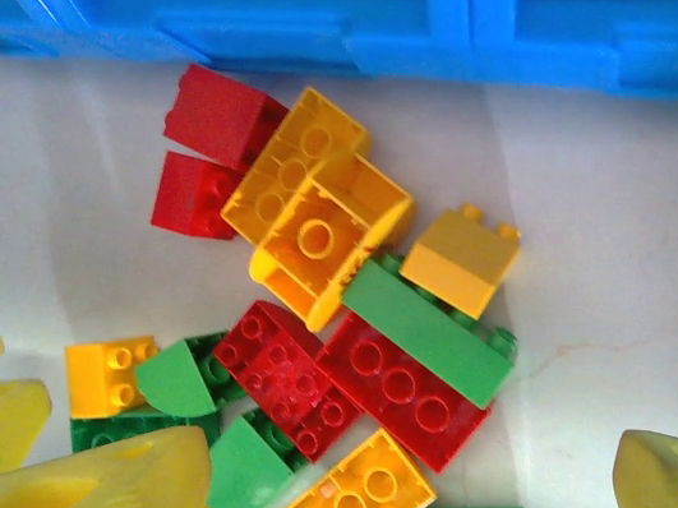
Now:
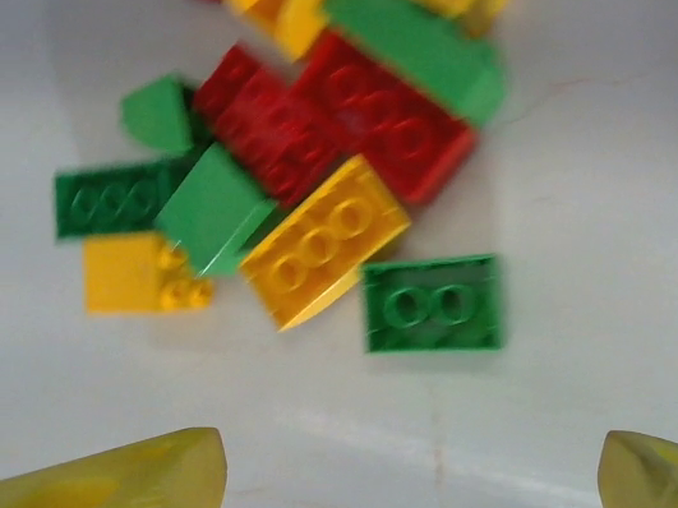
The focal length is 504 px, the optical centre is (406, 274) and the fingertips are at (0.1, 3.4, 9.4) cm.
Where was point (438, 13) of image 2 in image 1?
[457, 308]
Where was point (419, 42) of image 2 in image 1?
[441, 340]
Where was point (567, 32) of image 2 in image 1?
[569, 300]
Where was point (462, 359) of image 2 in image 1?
out of view
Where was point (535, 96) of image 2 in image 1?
[544, 356]
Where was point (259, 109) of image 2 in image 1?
[281, 371]
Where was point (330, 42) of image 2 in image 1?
[348, 317]
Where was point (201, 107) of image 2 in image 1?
[220, 363]
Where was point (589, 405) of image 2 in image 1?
out of view
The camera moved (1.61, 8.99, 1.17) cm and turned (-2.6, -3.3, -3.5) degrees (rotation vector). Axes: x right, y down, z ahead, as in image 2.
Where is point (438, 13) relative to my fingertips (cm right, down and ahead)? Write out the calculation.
Match in image 1: (457, 308)
Lens distortion: small
With the camera's turn undone = (457, 308) rotated by (2.6, 3.3, 3.5) degrees = (485, 289)
Shift in y = 289 - 13 = 276 px
Pixels from centre = 289 - 274 = 15 px
Depth = (focal length * move down - pixels from centre * move ahead) / shift = (504 * 8.99 - 15 * 1.17) / 276 = (4530.96 - 17.55) / 276 = 4513.41 / 276 = 16.4 cm
Right of the camera = (x - centre x) * depth / focal length = (438 - 406) * 16.4 / 504 = 1.0 cm
Down from the camera = (y - centre y) * depth / focal length = (13 - 274) * 16.4 / 504 = -8.5 cm
Offset = (right, down, depth) - fingertips = (1.0, -8.5, 16.4) - (0.1, 3.4, 9.4) = (0.9, -11.9, 7.0) cm
If I closed now, would that point be between the fingertips? no
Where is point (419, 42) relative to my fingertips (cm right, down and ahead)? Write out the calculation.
Match in image 1: (441, 340)
Lens distortion: small
With the camera's turn undone = (441, 340) rotated by (2.6, 3.3, 3.5) degrees = (467, 320)
Shift in y = 320 - 42 = 278 px
Pixels from centre = 320 - 274 = 46 px
Depth = (focal length * move down - pixels from centre * move ahead) / shift = (504 * 8.99 - 46 * 1.17) / 278 = (4530.96 - 53.82) / 278 = 4477.14 / 278 = 16.1 cm
Right of the camera = (x - centre x) * depth / focal length = (419 - 406) * 16.1 / 504 = 0.4 cm
Down from the camera = (y - centre y) * depth / focal length = (42 - 274) * 16.1 / 504 = -7.4 cm
Offset = (right, down, depth) - fingertips = (0.4, -7.4, 16.1) - (0.1, 3.4, 9.4) = (0.3, -10.8, 6.7) cm
If I closed now, would that point be between the fingertips? no
